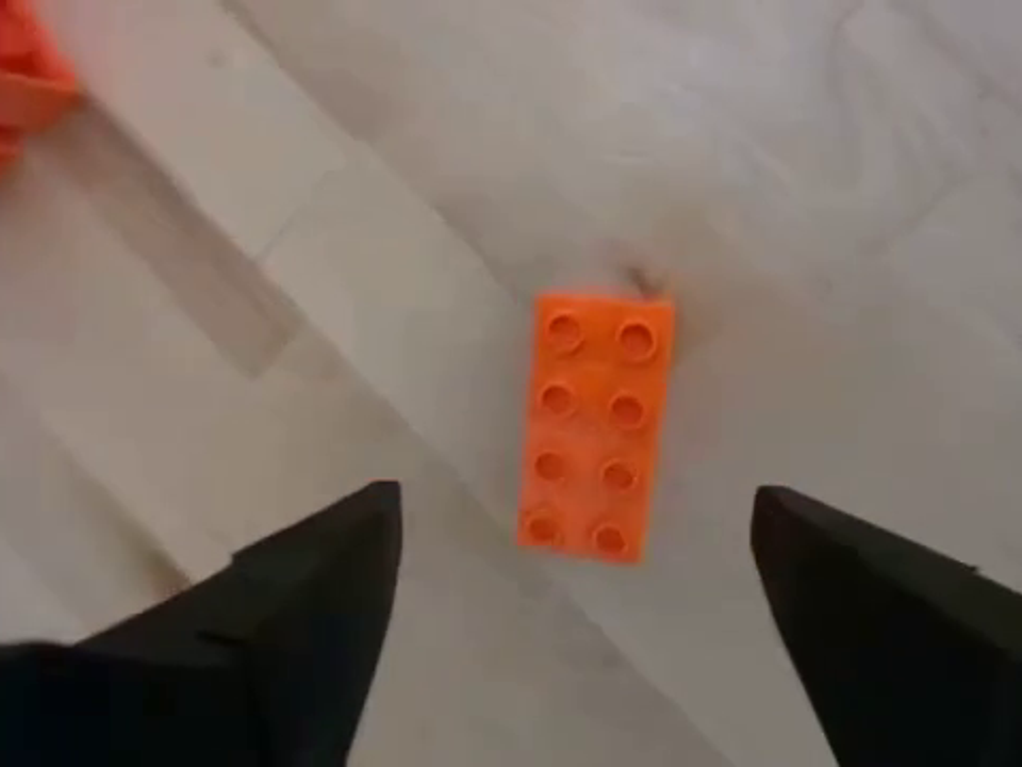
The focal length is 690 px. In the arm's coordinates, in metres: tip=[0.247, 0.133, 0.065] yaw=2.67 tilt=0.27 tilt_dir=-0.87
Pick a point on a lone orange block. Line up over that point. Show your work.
Lone orange block: pixel (597, 427)
Going straight down, the gripper lands at: (618, 420)
Gap right in the image ≈ -0.004 m
Gap up in the image ≈ -0.002 m
Image right, in the arm's axes = (cos(yaw), sin(yaw)) = (cos(2.67), sin(2.67)) = (-0.891, 0.454)
Image up, in the arm's axes = (-sin(yaw), cos(yaw)) = (-0.454, -0.891)
Move = gap right × image right + gap up × image up = -0.004 × (-0.891, 0.454) + (-0.002) × (-0.454, -0.891) = (0.004, 0.000) m
Goal = tip + move = (0.247, 0.133) + (0.004, 0.000) = (0.251, 0.133) m
Length of the move = √(0.004² + 0.000²) = 0.004 m
Lined up to begin with (within 0.02 m)? 0.004 < 0.02, so yes
